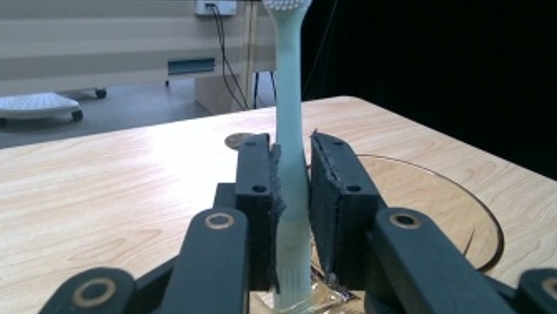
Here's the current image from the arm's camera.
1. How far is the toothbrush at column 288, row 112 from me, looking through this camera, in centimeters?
Roughly 10.2 cm.
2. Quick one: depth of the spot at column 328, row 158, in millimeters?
93 mm or so.
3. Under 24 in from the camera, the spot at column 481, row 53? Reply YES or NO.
NO
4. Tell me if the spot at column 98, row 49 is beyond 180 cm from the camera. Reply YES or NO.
NO
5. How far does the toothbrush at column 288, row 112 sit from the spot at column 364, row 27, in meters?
Best guess: 1.605 m.
